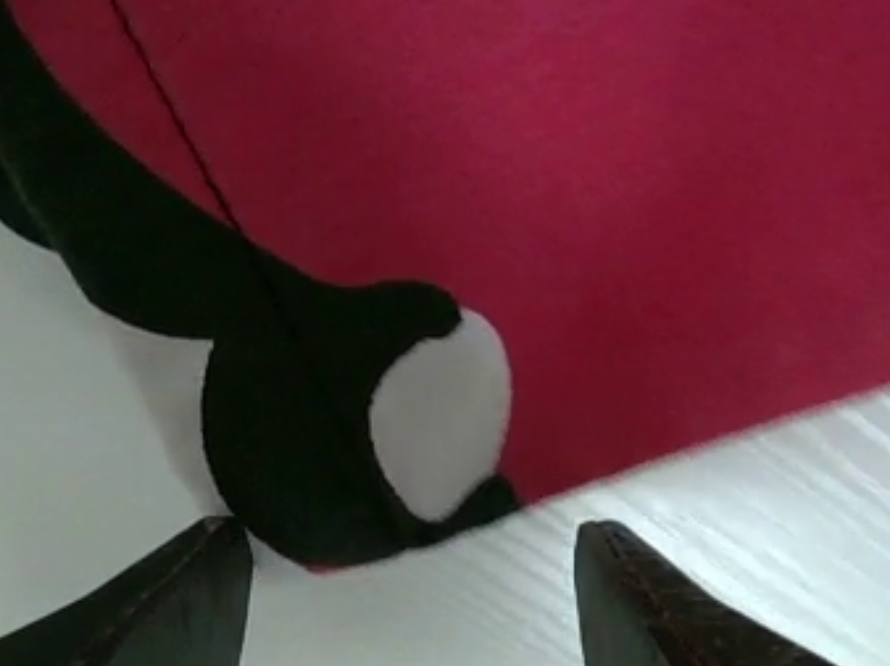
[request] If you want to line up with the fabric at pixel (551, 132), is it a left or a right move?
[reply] right
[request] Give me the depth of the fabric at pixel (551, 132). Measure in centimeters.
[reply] 13.8 centimeters
